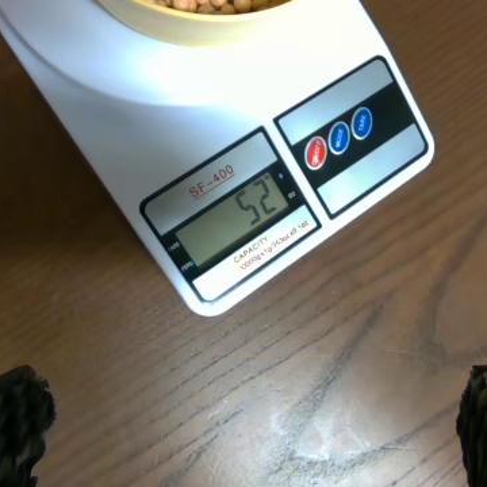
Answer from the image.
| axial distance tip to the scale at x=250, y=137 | 13 centimetres. |
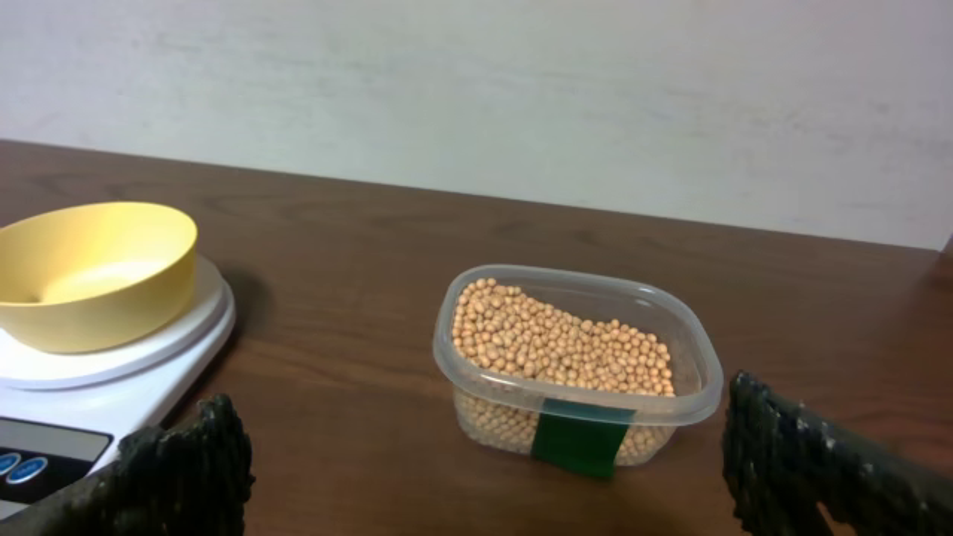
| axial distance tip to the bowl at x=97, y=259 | 23 centimetres. |
